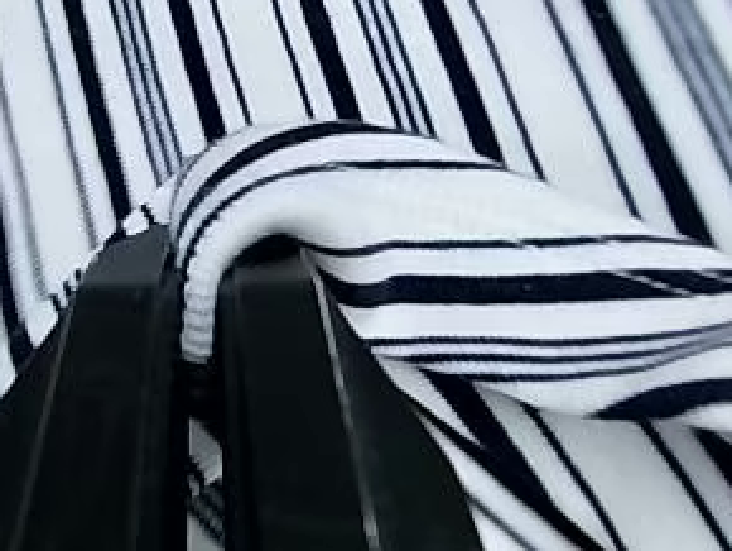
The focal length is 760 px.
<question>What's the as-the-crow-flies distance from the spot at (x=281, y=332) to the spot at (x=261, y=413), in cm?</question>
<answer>It's about 0.9cm.</answer>
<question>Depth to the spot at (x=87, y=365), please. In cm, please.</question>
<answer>Its depth is about 6.5cm.</answer>
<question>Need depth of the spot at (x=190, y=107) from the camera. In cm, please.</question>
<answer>The depth is 11.1cm.</answer>
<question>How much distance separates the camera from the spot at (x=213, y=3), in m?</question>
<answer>About 0.115m.</answer>
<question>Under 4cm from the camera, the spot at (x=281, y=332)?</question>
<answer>No.</answer>
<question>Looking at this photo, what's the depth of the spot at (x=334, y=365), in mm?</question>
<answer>Depth: 68mm.</answer>
